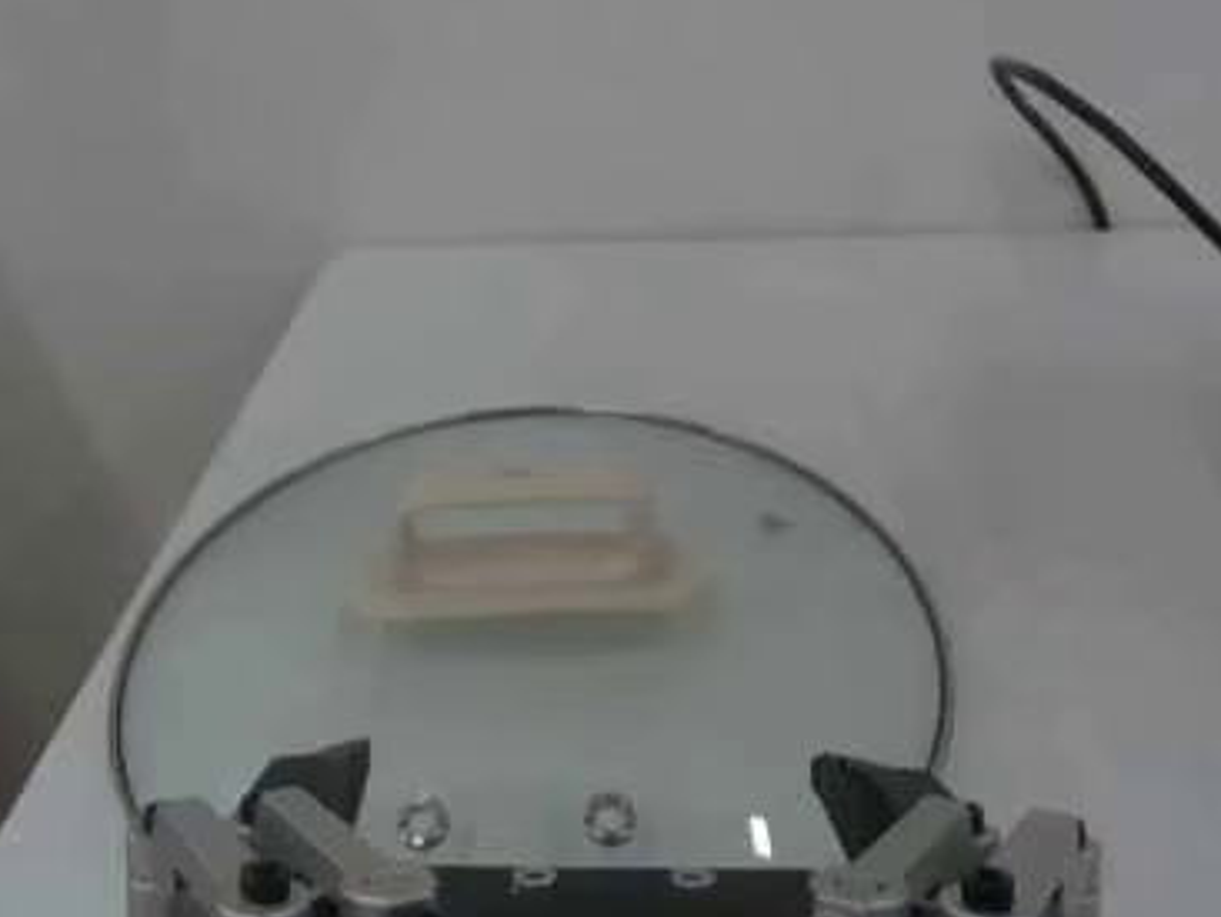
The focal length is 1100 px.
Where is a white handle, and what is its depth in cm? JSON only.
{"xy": [532, 545], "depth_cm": 36.2}
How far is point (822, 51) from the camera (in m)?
0.587
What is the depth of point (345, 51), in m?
0.601
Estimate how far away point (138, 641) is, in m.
0.389
